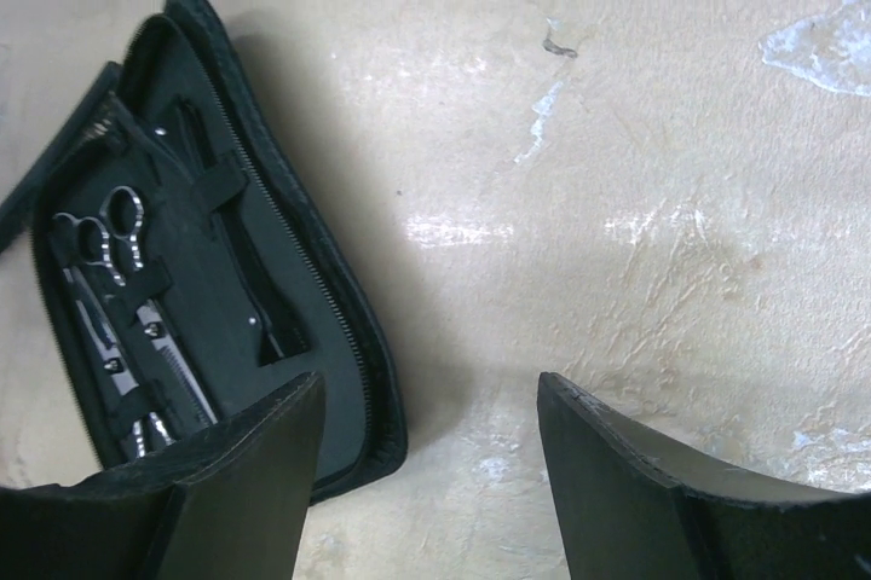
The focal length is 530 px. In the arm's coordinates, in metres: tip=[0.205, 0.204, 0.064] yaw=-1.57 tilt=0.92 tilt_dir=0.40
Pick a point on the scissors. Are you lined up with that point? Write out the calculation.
Scissors: pixel (114, 228)
Spot straight below the gripper: (492, 370)
Error right in the picture: about -0.194 m
Error up in the picture: about 0.062 m
Picture right, in the arm's axes = (cos(yaw), sin(yaw)) = (cos(-1.57), sin(-1.57)) = (0.001, -1.000)
Picture up, in the arm's axes = (-sin(yaw), cos(yaw)) = (1.000, 0.001)
Move = error right * picture right + error up * picture up = -0.194 * (0.001, -1.000) + 0.062 * (1.000, 0.001) = (0.062, 0.194) m
New position = tip + move = (0.205, 0.204) + (0.062, 0.194) = (0.267, 0.398) m
Length of the move = sqrt(0.062^2 + 0.194^2) = 0.204 m
Lined up (within 0.02 m)? 0.204 >= 0.02, so no
